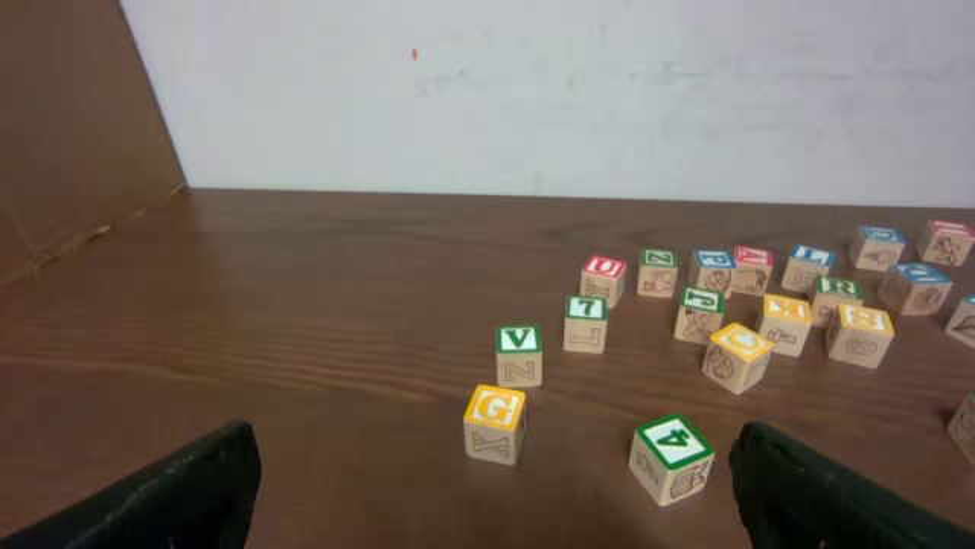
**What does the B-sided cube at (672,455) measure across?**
41mm

